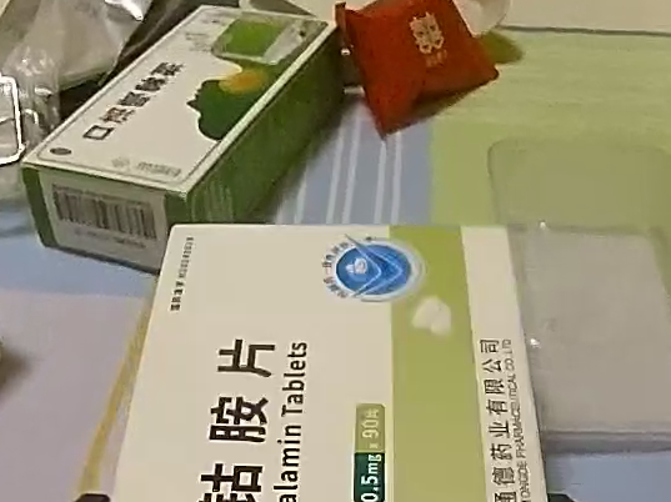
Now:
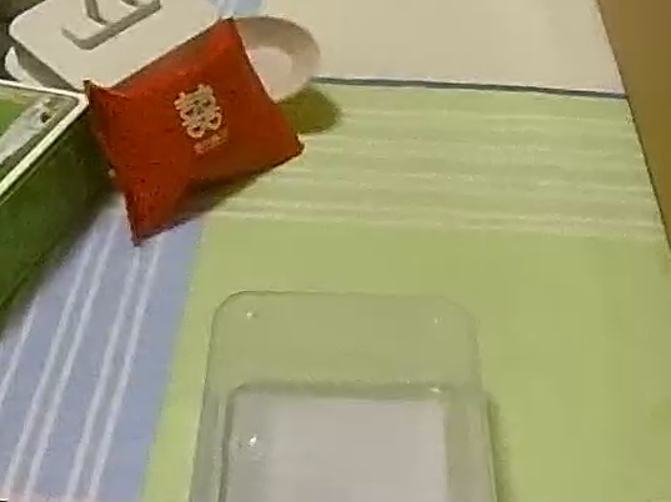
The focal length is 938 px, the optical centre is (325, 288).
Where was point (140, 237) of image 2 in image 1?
[384, 132]
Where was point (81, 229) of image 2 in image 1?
[329, 129]
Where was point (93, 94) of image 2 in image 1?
[343, 15]
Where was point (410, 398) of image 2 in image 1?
[628, 235]
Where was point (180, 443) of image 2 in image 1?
hidden
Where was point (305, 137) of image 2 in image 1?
[500, 66]
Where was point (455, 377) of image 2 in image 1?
[665, 219]
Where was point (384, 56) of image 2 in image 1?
[549, 10]
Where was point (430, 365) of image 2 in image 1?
[634, 216]
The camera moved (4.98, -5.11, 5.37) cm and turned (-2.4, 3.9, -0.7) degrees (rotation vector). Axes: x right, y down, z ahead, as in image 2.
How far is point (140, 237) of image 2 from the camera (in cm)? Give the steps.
In image 1: (384, 132)
Lens distortion: small
Corrected for the turn = (384, 132) rotated by (2.4, -3.9, 0.7) degrees = (322, 92)
Disparity in x = 322 - 140 = 182 px
Pixels from centre = 322 - 325 = -3 px
Depth = (focal length · move right - pixels from centre · move ahead) / disparity = (938 · 4.98 - (-3) · 5.37) / 182 = (4671.24 - (-16.11)) / 182 = 4687.35 / 182 = 25.8 cm
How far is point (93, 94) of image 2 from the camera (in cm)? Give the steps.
In image 1: (343, 15)
Lens distortion: too large to triangulate
Depth ≈ 24.8 cm
